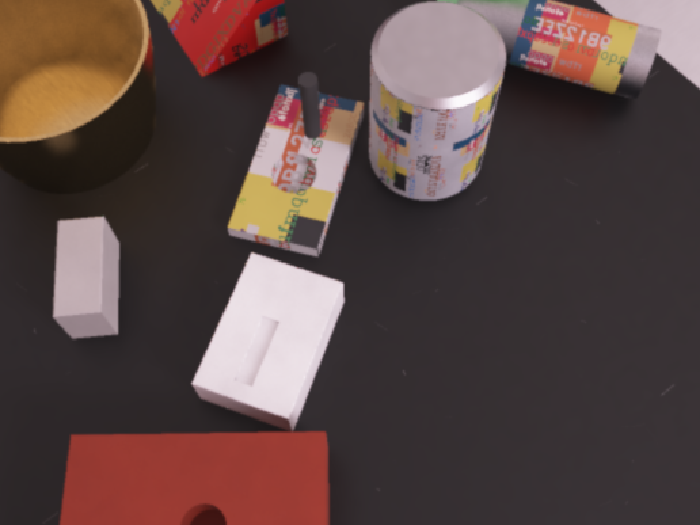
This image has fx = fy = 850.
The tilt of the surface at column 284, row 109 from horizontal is 0 degrees.
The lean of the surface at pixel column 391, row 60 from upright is 90 degrees.
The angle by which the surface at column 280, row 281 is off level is 0 degrees.
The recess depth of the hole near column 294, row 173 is 1.0 cm.
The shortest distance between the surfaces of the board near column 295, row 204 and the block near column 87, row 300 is 7.0 cm.
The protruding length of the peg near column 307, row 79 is 5.7 cm.
